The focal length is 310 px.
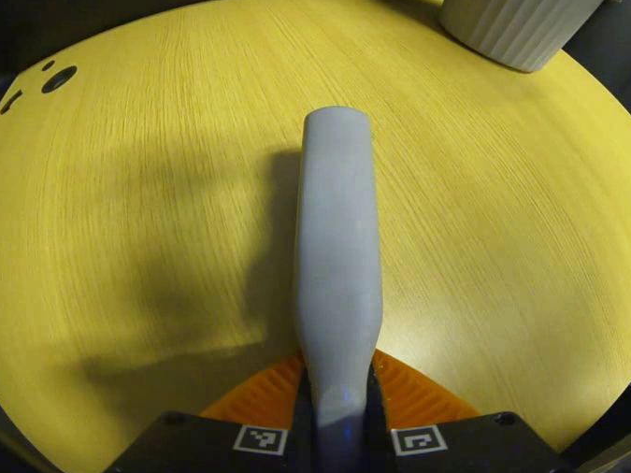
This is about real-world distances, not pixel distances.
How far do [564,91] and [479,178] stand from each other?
29.5 cm

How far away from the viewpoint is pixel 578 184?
20.4cm

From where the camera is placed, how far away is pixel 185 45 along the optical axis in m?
0.21

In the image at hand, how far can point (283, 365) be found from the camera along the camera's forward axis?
120 mm

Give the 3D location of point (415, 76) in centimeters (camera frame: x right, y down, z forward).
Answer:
(8.8, -16.3, 22.1)

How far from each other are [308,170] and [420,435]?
4.73 inches

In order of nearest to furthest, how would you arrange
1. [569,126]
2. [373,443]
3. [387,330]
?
[373,443] → [387,330] → [569,126]

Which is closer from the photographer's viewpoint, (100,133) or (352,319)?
(352,319)

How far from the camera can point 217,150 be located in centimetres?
17.9

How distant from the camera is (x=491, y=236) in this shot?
177 mm

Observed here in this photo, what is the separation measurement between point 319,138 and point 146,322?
145 mm

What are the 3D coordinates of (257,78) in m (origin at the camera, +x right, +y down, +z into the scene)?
(-0.048, -0.141, 0.203)

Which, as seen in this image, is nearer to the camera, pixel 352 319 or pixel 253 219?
pixel 352 319

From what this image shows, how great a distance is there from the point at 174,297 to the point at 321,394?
10.0 centimetres

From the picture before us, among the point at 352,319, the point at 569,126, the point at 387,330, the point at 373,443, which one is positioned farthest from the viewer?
the point at 569,126

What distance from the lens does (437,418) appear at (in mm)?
76

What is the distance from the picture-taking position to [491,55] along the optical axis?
0.24 m

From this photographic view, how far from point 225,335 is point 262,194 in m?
0.09

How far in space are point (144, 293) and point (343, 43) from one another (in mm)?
286

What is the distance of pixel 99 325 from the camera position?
13.9cm

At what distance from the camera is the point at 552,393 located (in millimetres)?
142

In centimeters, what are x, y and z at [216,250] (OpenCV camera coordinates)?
(-5.5, 0.9, 16.0)

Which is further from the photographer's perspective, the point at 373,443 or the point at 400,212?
the point at 400,212
